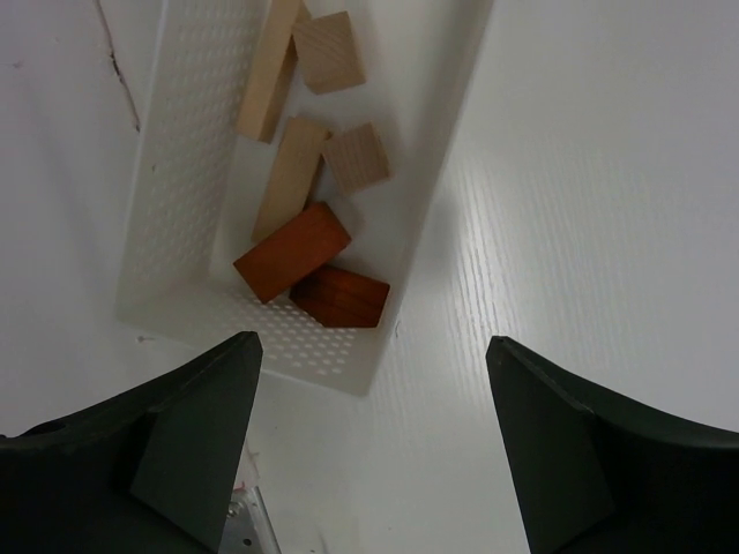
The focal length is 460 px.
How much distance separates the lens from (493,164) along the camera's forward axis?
0.26 m

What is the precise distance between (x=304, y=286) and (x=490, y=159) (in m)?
0.13

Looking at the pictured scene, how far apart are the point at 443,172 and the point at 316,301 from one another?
10.4 cm

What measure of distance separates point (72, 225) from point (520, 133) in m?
0.28

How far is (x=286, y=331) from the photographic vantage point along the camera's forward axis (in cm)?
23.9

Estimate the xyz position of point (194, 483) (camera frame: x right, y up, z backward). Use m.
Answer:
(-0.040, -0.044, -0.098)

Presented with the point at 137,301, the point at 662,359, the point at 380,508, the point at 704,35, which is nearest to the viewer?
the point at 137,301

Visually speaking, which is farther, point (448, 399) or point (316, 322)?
point (448, 399)

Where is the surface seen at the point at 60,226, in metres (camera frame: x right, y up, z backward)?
(-0.199, 0.035, -0.282)

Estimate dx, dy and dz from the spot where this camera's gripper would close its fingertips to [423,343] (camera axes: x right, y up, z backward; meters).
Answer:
(0.031, -0.017, -0.137)

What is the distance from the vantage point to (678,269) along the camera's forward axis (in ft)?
0.88

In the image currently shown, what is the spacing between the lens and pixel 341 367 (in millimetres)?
215

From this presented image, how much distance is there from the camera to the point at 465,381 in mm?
290

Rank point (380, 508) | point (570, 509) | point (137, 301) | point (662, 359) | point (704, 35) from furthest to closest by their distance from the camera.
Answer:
point (380, 508)
point (662, 359)
point (704, 35)
point (137, 301)
point (570, 509)

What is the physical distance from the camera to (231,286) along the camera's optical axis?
0.28 m

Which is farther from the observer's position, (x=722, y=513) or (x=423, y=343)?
(x=423, y=343)

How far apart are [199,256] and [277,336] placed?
0.08 metres

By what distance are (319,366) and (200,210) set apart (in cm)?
11.3

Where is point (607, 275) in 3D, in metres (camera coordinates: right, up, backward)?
(0.137, 0.004, -0.270)

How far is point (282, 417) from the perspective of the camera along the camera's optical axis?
0.995ft

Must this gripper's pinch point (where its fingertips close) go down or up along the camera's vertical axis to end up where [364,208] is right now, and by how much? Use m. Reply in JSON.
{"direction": "up", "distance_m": 0.066}

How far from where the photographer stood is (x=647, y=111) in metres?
0.25

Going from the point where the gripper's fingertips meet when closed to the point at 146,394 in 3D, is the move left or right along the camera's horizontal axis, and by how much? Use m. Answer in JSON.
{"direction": "left", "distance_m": 0.045}

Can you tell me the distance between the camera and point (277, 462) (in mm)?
311

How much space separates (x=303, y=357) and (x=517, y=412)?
122 mm

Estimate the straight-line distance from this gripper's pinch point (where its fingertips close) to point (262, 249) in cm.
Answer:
12.4
